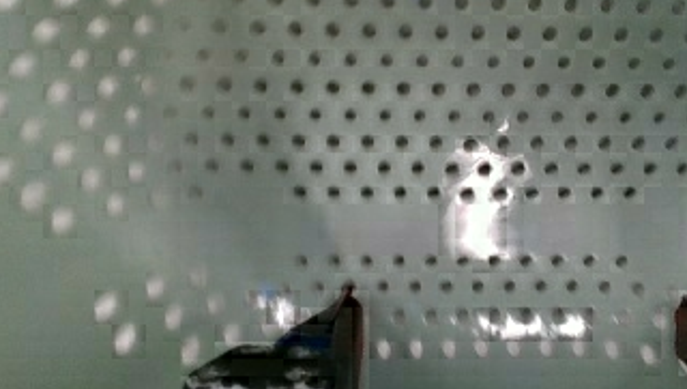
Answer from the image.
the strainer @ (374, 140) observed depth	185 millimetres
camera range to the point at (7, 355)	191 millimetres
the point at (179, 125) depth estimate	188 millimetres
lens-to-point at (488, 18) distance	182 millimetres
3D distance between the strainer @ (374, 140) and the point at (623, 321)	86 millimetres
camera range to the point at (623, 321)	182 millimetres
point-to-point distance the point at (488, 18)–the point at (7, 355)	163 millimetres
